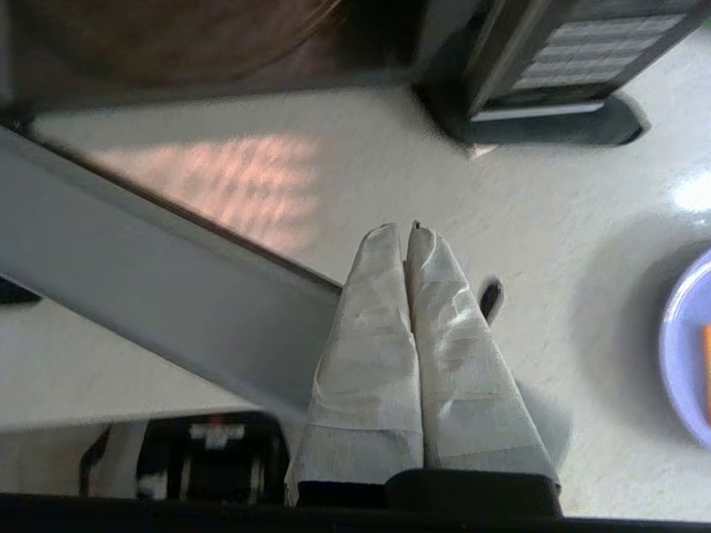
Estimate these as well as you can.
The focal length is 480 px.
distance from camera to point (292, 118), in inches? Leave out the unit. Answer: 15.8
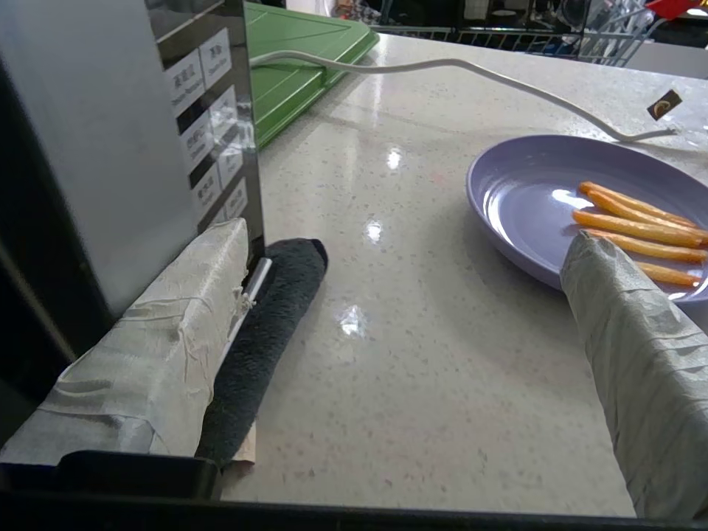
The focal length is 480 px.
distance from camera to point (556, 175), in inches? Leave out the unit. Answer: 15.2
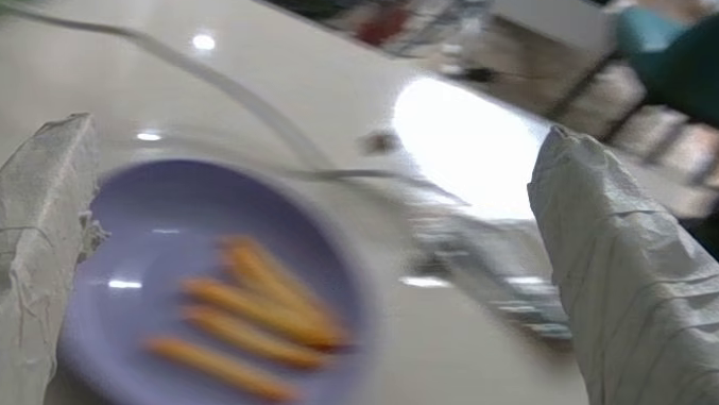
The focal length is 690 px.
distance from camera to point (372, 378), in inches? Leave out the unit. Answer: 17.0
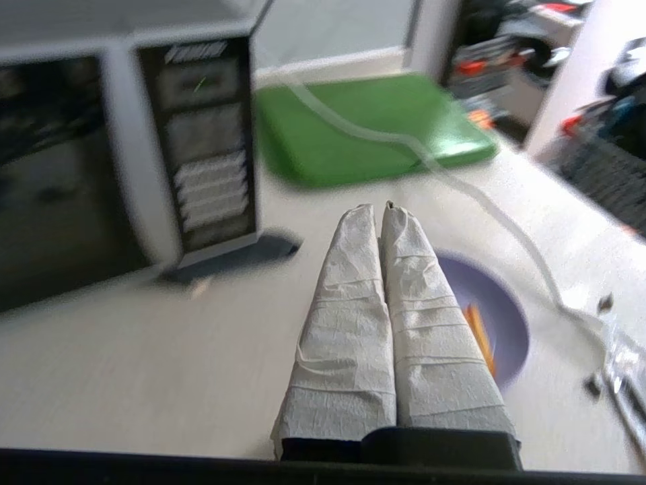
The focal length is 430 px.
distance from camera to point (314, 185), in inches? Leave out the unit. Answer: 24.9
